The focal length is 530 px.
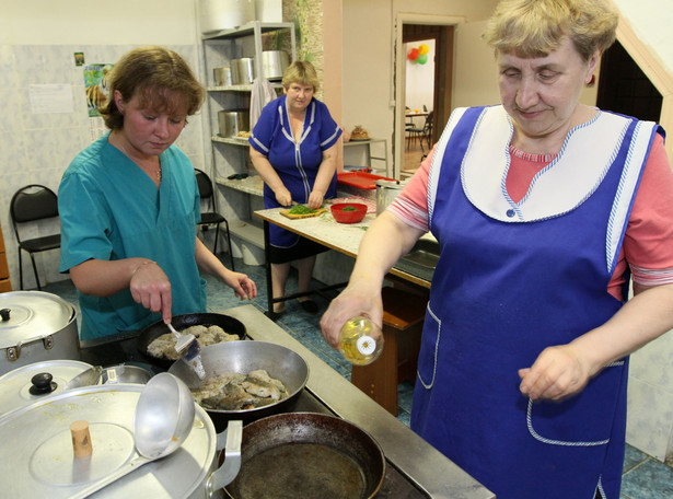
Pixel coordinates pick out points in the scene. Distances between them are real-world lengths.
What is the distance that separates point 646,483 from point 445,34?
260 inches

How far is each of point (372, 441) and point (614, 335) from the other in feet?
1.63

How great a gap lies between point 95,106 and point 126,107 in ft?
13.2

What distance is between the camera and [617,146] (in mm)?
1070

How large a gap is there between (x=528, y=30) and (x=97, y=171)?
1.08 metres

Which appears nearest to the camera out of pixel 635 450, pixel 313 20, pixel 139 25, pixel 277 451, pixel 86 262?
pixel 277 451

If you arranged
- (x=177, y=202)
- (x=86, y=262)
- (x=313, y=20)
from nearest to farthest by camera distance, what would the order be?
(x=86, y=262), (x=177, y=202), (x=313, y=20)

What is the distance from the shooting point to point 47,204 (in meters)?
4.66

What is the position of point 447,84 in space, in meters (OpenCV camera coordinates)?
(1.57, -2.34, 7.62)

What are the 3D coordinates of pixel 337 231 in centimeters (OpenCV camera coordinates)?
(1, -11, 314)

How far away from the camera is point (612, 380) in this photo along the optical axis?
45.5 inches

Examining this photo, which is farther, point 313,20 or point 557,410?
point 313,20

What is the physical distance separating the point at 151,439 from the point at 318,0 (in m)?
3.96

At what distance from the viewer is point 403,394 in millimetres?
3082

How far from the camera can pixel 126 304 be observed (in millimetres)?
1531

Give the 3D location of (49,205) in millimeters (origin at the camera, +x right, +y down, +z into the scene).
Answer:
(-2504, -387, 4672)

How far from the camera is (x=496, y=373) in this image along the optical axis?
1198 millimetres

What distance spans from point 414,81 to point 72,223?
14.2 meters

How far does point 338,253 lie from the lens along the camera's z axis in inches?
180

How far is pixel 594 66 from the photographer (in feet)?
3.43

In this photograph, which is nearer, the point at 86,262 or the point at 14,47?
the point at 86,262

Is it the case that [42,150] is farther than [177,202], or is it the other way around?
[42,150]

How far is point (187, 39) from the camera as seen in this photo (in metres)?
5.23
